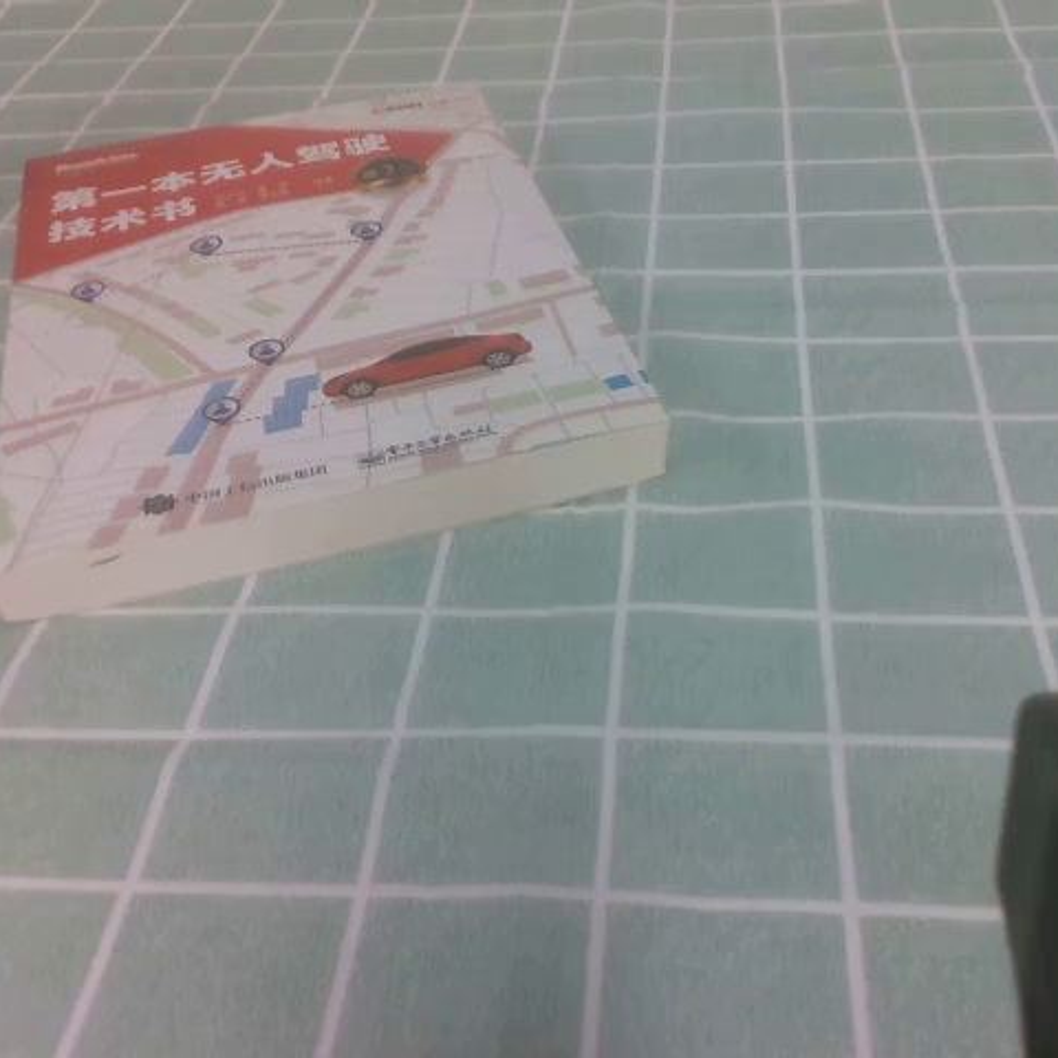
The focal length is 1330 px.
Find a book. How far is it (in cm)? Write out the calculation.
Pixel: (311, 331)
Edge pixels: (1, 399), (581, 266)
Size in pixels = √((581 - 1)² + (399 - 266)²) = 595 px
Physical size ≈ 17.2 cm
Depth = focal length × physical size / size in pixels = 1330 × 17.2 / 595 = 38.4 cm
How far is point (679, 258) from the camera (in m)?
0.440
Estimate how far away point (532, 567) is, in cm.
33.2
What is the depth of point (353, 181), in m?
0.465
